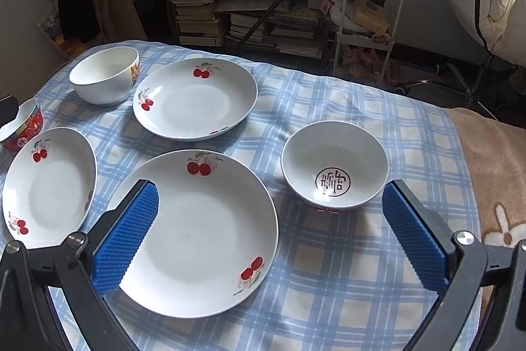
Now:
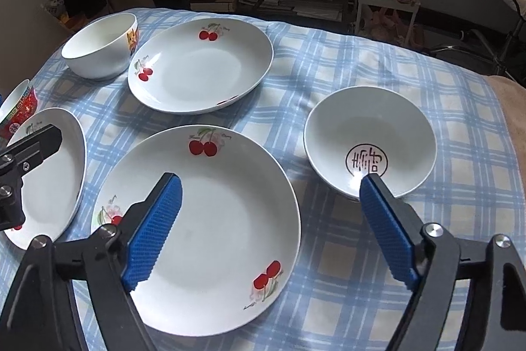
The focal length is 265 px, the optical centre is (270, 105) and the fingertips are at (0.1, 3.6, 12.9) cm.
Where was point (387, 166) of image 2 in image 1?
[350, 185]
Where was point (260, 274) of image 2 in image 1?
[246, 268]
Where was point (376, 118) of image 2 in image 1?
[341, 146]
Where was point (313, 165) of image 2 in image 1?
[290, 183]
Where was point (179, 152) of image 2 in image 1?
[179, 171]
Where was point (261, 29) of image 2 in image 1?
[247, 70]
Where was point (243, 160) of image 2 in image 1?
[232, 178]
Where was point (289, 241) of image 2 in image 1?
[269, 242]
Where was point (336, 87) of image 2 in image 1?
[309, 122]
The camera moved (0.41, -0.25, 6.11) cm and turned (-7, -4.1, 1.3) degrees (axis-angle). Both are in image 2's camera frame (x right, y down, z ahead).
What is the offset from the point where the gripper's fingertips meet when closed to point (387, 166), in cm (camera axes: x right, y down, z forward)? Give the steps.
Match in image 1: (350, 185)
Lens distortion: too large to triangulate
Depth by eye: about 22.6 cm
Right of the camera: about 10.9 cm
Down from the camera: about 5.7 cm
From the fingertips = (right, down, depth) - fingertips = (10.9, 5.7, 22.6) - (0.1, 3.6, 12.9) = (10.8, 2.1, 9.7) cm
Between the fingers? no
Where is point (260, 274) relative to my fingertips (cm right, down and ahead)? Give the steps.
Match in image 1: (246, 268)
Lens distortion: large, but it mostly cancels out here
Without the rotation = (246, 268) rotated by (7, 4.1, -1.3) degrees = (269, 226)
Parallax in y = 226 - 274 = -48 px
Pixels from centre = 226 - 105 = 121 px
Depth = (focal length * move down - pixels from centre * move ahead) / parallax = (265 * (-0.25) - 121 * 6.11) / (-48) = (-66.25 - 739.31) / (-48) = -805.56 / (-48) = 16.8 cm
Right of the camera: about -0.8 cm
Down from the camera: about 12.5 cm
From the fingertips = (right, down, depth) - fingertips = (-0.8, 12.5, 16.8) - (0.1, 3.6, 12.9) = (-0.9, 8.9, 3.9) cm
Between the fingers? no
